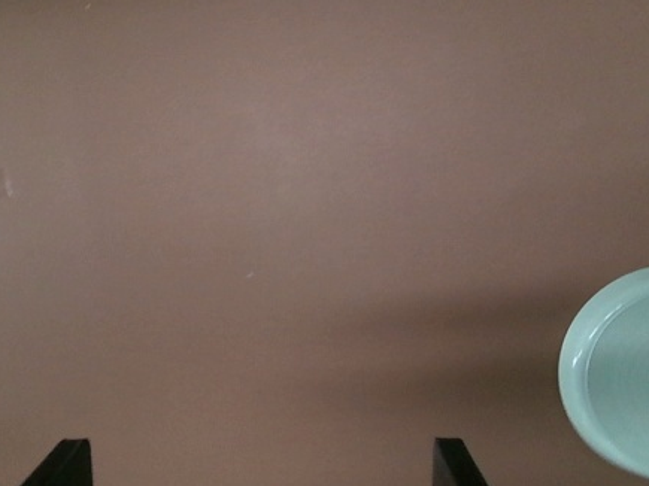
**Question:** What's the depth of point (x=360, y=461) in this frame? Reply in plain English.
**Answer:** Its depth is about 530 millimetres.

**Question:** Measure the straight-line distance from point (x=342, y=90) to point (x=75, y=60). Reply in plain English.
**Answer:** I'd say 261 millimetres.

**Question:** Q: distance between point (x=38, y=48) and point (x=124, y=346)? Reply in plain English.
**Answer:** Around 303 millimetres, point to point.

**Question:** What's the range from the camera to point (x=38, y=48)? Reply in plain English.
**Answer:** 545 millimetres, roughly.

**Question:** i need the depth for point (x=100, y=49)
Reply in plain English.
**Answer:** Its depth is about 536 millimetres.

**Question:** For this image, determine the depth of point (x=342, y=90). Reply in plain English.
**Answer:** Roughly 507 millimetres.

